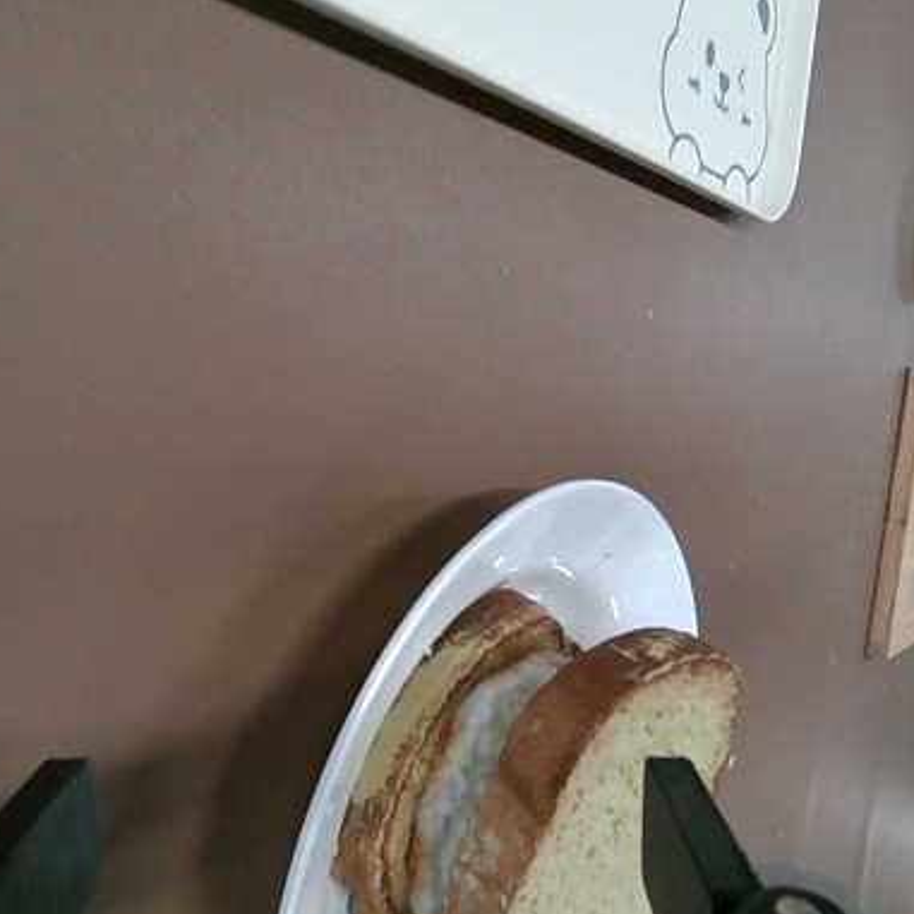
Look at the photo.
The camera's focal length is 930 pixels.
<question>Would the tool's pointing direction hit within 5cm of the white plate at (584,548)?</question>
<answer>no</answer>
